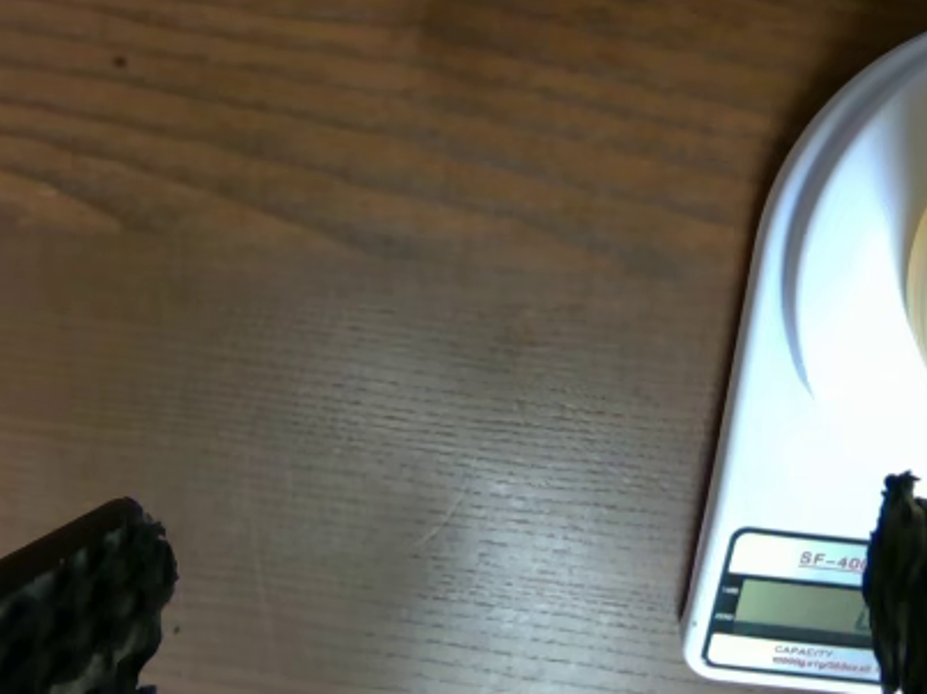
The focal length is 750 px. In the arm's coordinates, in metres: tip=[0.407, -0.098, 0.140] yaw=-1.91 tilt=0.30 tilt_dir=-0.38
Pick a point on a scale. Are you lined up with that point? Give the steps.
Scale: pixel (843, 417)
Going straight down, the gripper lands at: (508, 317)
Gap right in the image ≈ 0.097 m
Gap up in the image ≈ -0.023 m
Image right, in the arm's axes = (cos(yaw), sin(yaw)) = (cos(-1.91), sin(-1.91)) = (-0.333, -0.943)
Image up, in the arm's axes = (-sin(yaw), cos(yaw)) = (0.943, -0.333)
Move = gap right × image right + gap up × image up = 0.097 × (-0.333, -0.943) + (-0.023) × (0.943, -0.333) = (-0.054, -0.084) m
Target = tip + move = (0.407, -0.098) + (-0.054, -0.084) = (0.353, -0.182) m
Length of the move = √((-0.054)² + (-0.084)²) = 0.100 m
Lined up (within 0.02 m)? 0.100 ≥ 0.02, so no
